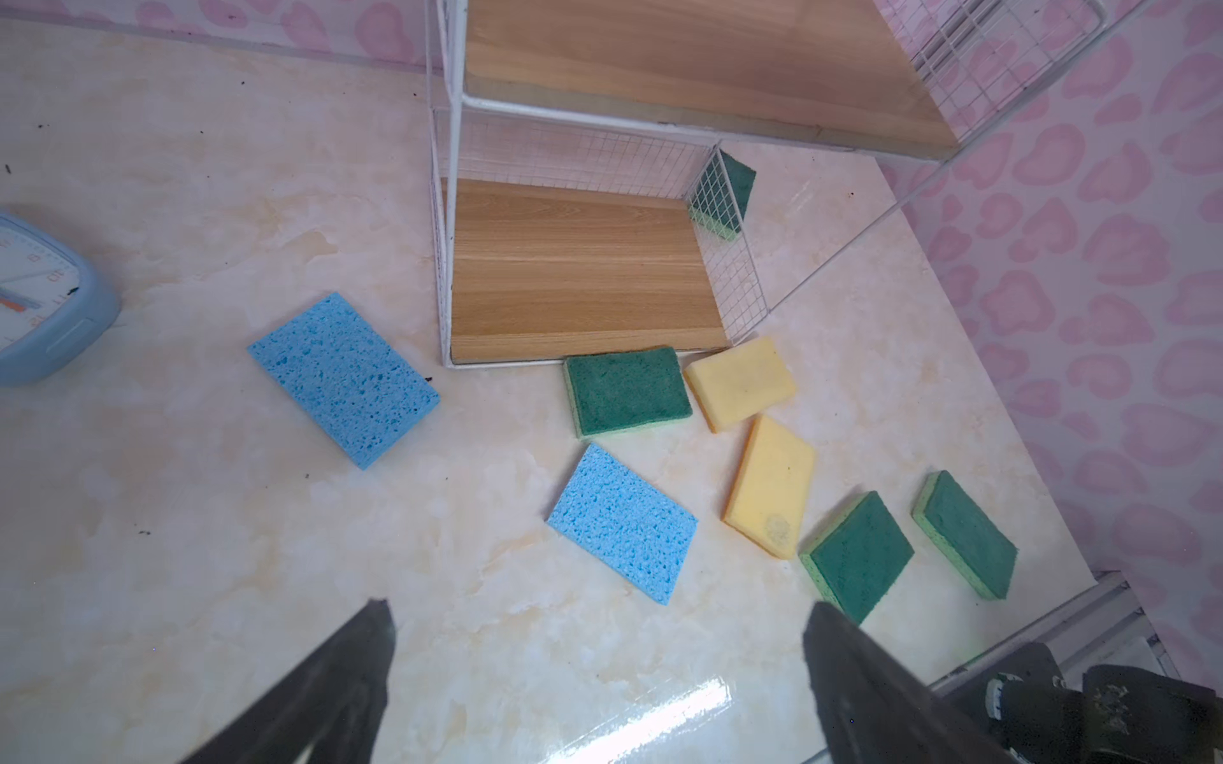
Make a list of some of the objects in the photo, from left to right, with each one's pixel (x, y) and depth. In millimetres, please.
- blue sponge: [334, 365]; 332 mm
- blue sponge: [605, 507]; 363 mm
- green sponge: [613, 392]; 396 mm
- green sponge: [719, 210]; 536 mm
- yellow sponge: [732, 386]; 442 mm
- yellow sponge: [767, 502]; 407 mm
- green sponge: [853, 563]; 412 mm
- green sponge: [955, 523]; 473 mm

